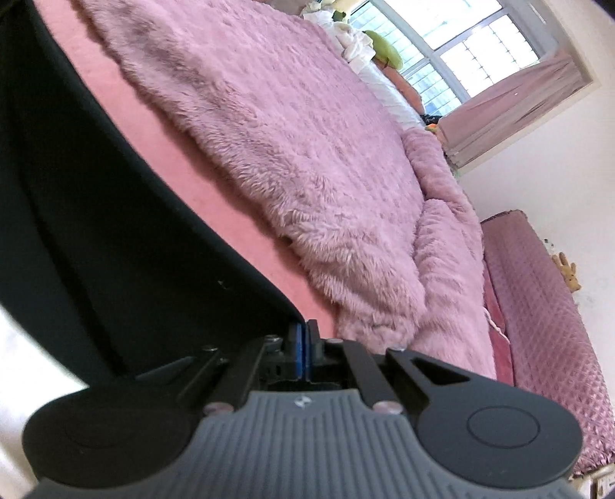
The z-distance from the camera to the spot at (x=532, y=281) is 115.0 centimeters.
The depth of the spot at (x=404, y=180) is 99.2 centimeters.
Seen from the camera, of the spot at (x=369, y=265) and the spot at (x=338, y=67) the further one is the spot at (x=338, y=67).
